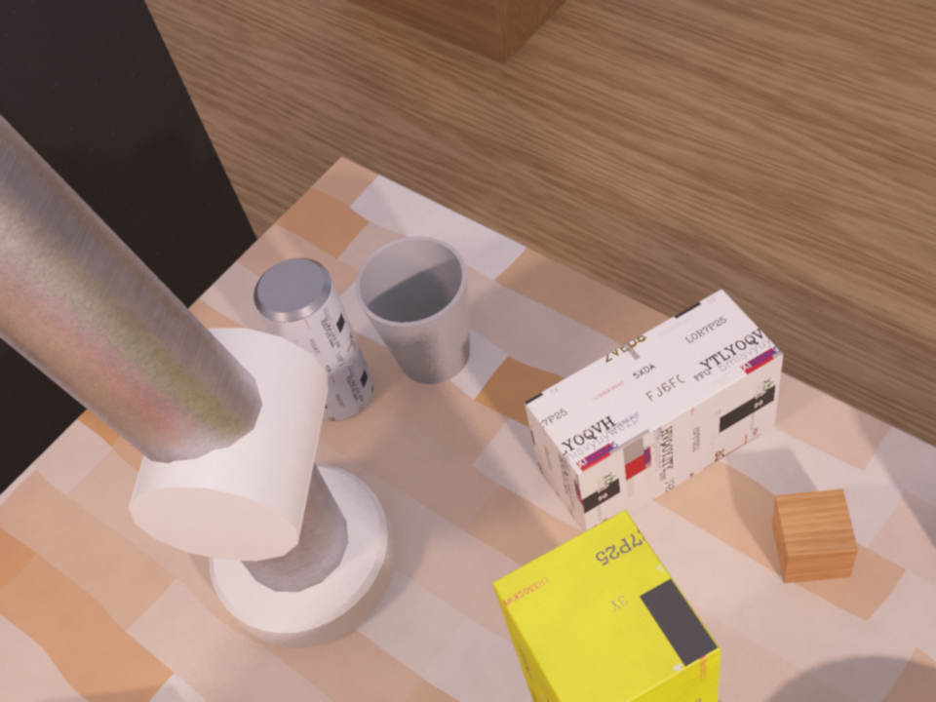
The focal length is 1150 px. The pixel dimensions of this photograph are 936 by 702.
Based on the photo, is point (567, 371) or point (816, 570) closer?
point (816, 570)

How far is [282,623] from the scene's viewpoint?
73.2 cm

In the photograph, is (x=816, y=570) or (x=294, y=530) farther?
(x=816, y=570)

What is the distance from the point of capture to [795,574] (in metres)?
0.721

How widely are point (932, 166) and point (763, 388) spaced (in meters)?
1.286

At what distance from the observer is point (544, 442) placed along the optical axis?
2.422 ft

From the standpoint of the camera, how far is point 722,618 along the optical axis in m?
0.725

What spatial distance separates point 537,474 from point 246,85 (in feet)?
5.315

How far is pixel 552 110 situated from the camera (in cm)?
206.2

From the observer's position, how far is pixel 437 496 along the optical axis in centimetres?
80.6

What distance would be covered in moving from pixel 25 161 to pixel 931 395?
1.425m

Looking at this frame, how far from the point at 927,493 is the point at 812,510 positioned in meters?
0.095

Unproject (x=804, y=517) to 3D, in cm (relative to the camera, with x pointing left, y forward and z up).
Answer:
(-20.8, 71.1, -10.2)

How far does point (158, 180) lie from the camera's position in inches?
46.18

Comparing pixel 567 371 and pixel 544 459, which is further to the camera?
pixel 567 371

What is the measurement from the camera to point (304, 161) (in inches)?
82.19

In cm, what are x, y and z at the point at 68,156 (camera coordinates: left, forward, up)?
(37.0, 107.0, 18.0)
